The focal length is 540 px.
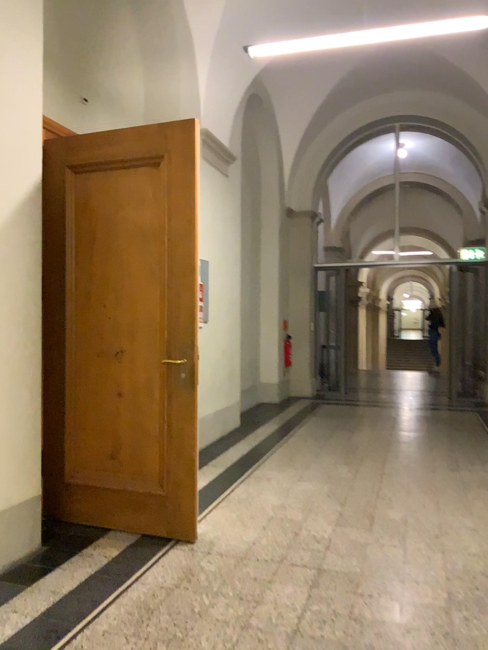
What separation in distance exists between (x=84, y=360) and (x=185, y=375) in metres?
0.69

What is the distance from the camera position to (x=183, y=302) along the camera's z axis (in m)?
3.02

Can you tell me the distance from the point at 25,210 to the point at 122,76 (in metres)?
2.15

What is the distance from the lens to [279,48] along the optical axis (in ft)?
11.7

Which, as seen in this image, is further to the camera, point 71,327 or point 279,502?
point 279,502

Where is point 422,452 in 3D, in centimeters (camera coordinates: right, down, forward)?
(161, 120, 484)

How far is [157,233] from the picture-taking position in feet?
10.2

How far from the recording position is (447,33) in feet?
10.5

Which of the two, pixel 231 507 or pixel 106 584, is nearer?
pixel 106 584

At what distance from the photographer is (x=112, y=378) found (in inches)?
127

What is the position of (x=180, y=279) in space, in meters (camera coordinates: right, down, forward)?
(-0.35, -0.22, 3.02)

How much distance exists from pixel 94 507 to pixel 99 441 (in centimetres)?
40

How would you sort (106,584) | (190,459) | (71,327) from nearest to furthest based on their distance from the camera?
1. (106,584)
2. (190,459)
3. (71,327)

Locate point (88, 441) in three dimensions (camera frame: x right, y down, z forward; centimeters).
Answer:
(-94, 75, 328)

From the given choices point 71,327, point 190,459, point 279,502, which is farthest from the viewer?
point 279,502

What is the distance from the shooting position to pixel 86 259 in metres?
3.27

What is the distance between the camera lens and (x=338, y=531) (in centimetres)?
310

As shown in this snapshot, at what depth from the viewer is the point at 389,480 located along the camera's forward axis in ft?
13.3

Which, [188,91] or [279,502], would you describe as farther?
[188,91]

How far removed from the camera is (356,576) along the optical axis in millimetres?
2553

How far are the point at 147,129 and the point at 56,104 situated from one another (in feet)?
3.01

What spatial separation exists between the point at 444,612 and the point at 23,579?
74.7 inches

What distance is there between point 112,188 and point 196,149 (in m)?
0.57
